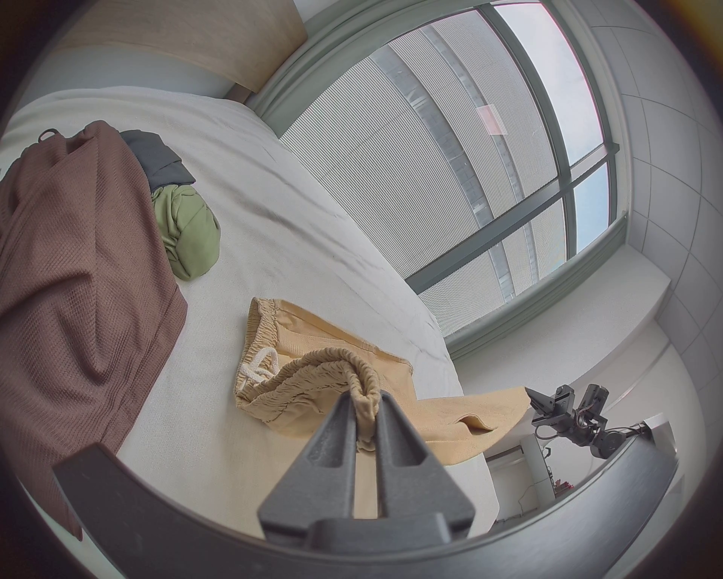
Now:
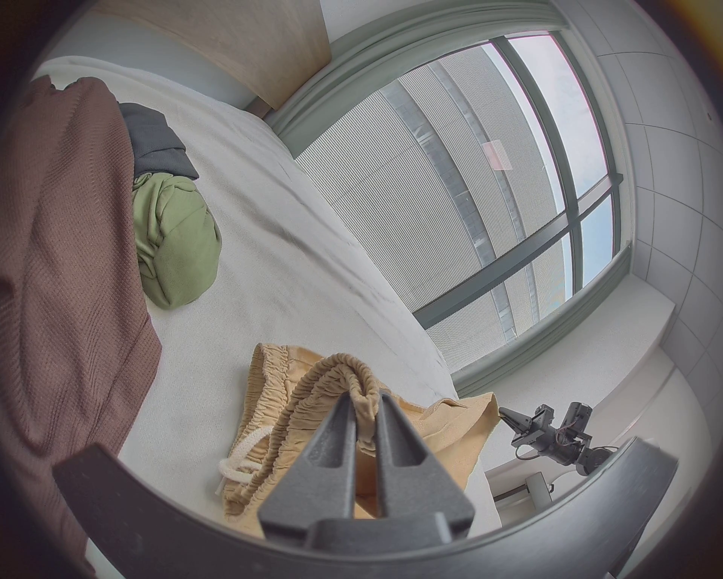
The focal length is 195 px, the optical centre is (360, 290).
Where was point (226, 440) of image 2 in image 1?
[234, 363]
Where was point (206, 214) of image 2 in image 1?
[206, 211]
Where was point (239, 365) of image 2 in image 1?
[241, 314]
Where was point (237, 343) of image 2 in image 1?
[238, 300]
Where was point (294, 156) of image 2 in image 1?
[278, 136]
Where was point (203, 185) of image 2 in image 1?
[199, 185]
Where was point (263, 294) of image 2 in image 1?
[255, 265]
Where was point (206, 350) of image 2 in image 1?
[217, 305]
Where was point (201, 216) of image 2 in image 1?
[204, 213]
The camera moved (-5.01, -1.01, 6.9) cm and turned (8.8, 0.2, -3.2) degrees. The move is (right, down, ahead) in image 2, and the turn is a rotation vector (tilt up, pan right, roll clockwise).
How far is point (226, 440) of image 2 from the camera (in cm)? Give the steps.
In image 1: (234, 363)
Lens distortion: too large to triangulate
Estimated depth ≈ 10.5 cm
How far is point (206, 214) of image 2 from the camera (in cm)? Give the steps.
In image 1: (206, 211)
Lens distortion: too large to triangulate
Estimated depth ≈ 15.3 cm
